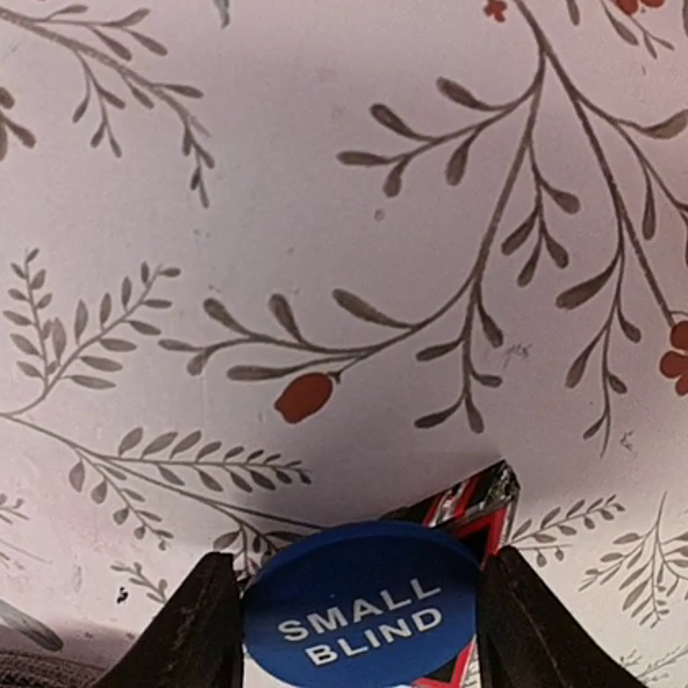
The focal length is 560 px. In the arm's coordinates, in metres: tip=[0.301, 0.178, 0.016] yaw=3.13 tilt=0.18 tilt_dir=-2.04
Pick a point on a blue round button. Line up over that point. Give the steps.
Blue round button: at (362, 605)
Where the gripper would land: (360, 577)
Gap right in the picture: about 0.000 m
Gap up in the picture: about -0.003 m
Picture right, in the arm's axes = (cos(yaw), sin(yaw)) = (cos(3.13), sin(3.13)) = (-1.000, 0.012)
Picture up, in the arm's axes = (-sin(yaw), cos(yaw)) = (-0.012, -1.000)
Move = gap right * picture right + gap up * picture up = 0.000 * (-1.000, 0.012) + (-0.003) * (-0.012, -1.000) = (0.000, 0.003) m
Target = tip + move = (0.301, 0.178) + (0.000, 0.003) = (0.301, 0.181) m
Length of the move = sqrt(0.000^2 + 0.003^2) = 0.003 m
Lined up already (within 0.02 m)? 0.003 < 0.02, so yes
